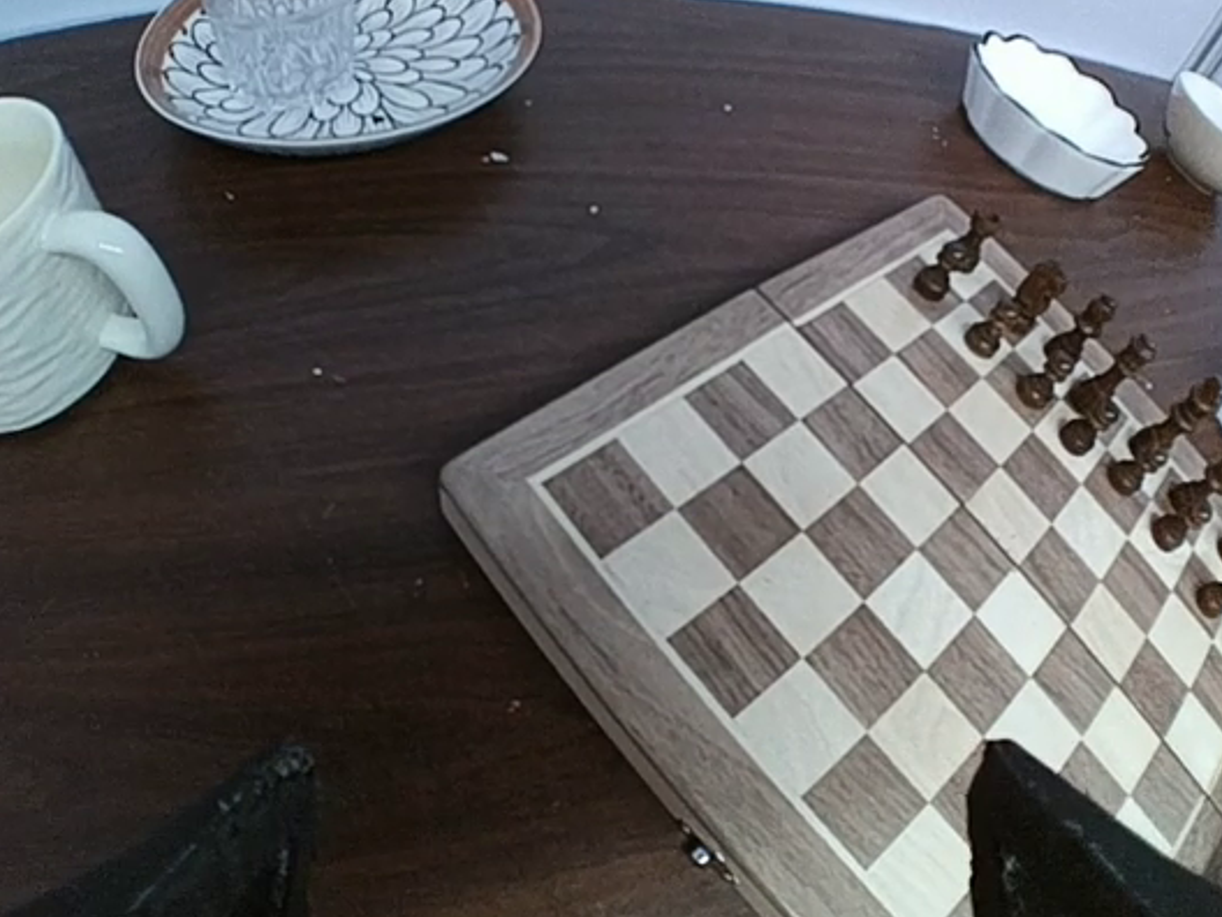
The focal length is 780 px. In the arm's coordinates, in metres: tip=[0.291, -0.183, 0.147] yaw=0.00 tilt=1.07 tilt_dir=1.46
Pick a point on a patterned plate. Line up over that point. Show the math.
Patterned plate: pixel (450, 26)
Where the gripper would land: (557, 844)
Gap right in the picture ≈ -0.090 m
Gap up in the picture ≈ 0.382 m
Picture right, in the arm's axes = (cos(yaw), sin(yaw)) = (cos(0.00), sin(0.00)) = (1.000, 0.000)
Picture up, in the arm's axes = (-sin(yaw), cos(yaw)) = (0.000, 1.000)
Move = gap right × picture right + gap up × picture up = -0.090 × (1.000, 0.000) + 0.382 × (0.000, 1.000) = (-0.090, 0.382) m
New position = tip + move = (0.291, -0.183) + (-0.090, 0.382) = (0.201, 0.199) m
Length of the move = √((-0.090)² + 0.382²) = 0.392 m
Already lined up (within 0.02 m)? 0.392 ≥ 0.02, so no
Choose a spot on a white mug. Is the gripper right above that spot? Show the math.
White mug: pixel (12, 288)
Where the gripper would land: (557, 844)
Gap right in the picture ≈ -0.194 m
Gap up in the picture ≈ 0.127 m
Picture right, in the arm's axes = (cos(yaw), sin(yaw)) = (cos(0.00), sin(0.00)) = (1.000, 0.000)
Picture up, in the arm's axes = (-sin(yaw), cos(yaw)) = (0.000, 1.000)
Move = gap right × picture right + gap up × picture up = -0.194 × (1.000, 0.000) + 0.127 × (0.000, 1.000) = (-0.194, 0.127) m
New position = tip + move = (0.291, -0.183) + (-0.194, 0.127) = (0.097, -0.056) m
Length of the move = √((-0.194)² + 0.127²) = 0.232 m
Lined up (within 0.02 m)? 0.232 ≥ 0.02, so no
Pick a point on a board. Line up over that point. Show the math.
Board: pixel (811, 563)
Where the gripper would land: (557, 844)
Gap right in the picture ≈ 0.074 m
Gap up in the picture ≈ 0.087 m
Picture right, in the arm's axes = (cos(yaw), sin(yaw)) = (cos(0.00), sin(0.00)) = (1.000, 0.000)
Picture up, in the arm's axes = (-sin(yaw), cos(yaw)) = (0.000, 1.000)
Move = gap right × picture right + gap up × picture up = 0.074 × (1.000, 0.000) + 0.087 × (0.000, 1.000) = (0.074, 0.087) m
New position = tip + move = (0.291, -0.183) + (0.074, 0.087) = (0.365, -0.096) m
Length of the move = √(0.074² + 0.087²) = 0.114 m
Already lined up (within 0.02 m)? 0.114 ≥ 0.02, so no
